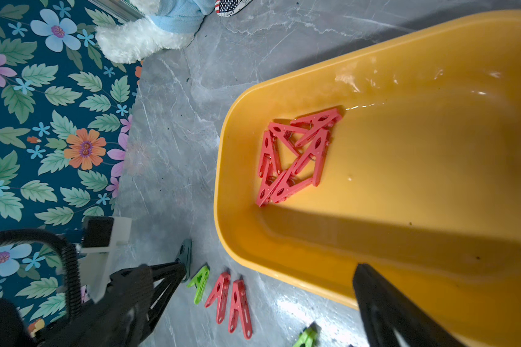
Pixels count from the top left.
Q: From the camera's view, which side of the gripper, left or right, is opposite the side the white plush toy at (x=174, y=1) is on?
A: Right.
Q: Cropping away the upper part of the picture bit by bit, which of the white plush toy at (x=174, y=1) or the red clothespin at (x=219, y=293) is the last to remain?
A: The red clothespin.
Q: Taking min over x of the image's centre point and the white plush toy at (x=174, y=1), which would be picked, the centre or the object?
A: The object.
